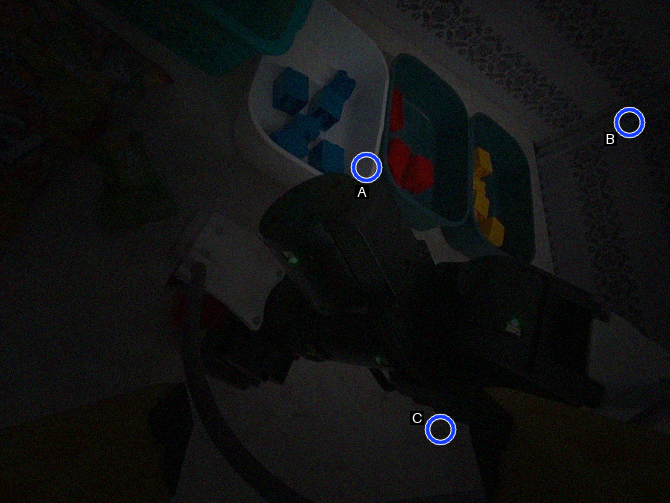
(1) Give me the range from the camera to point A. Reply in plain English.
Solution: Roughly 47.8 cm.
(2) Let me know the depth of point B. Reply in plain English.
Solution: About 83.9 cm.
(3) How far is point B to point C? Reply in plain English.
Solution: Roughly 76.1 cm in a straight line.
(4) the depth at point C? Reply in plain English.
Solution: It's 51.5 cm away.
